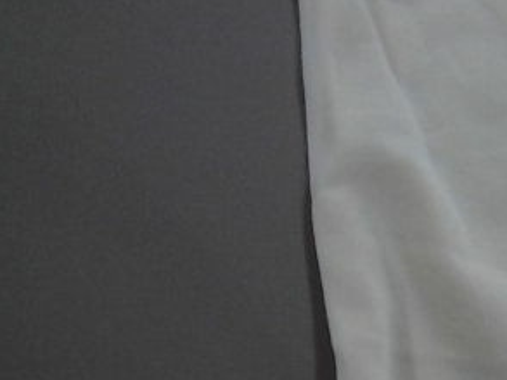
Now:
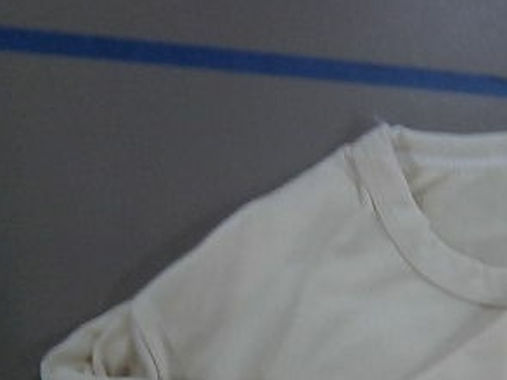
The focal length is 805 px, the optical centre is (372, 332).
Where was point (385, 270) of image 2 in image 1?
out of view
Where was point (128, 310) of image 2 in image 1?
out of view
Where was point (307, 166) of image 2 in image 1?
out of view
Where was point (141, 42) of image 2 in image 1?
out of view
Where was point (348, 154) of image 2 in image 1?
out of view
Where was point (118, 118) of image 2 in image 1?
out of view
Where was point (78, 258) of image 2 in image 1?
out of view
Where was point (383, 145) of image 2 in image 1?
out of view
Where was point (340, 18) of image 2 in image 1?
out of view
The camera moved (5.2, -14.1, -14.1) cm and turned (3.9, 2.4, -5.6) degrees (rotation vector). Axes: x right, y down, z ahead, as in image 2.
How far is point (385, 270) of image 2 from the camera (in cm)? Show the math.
In image 1: out of view, so can't triangulate
Depth by eye ≈ 34.8 cm
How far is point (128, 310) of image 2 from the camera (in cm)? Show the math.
In image 1: out of view, so can't triangulate
Depth by eye ≈ 32.1 cm
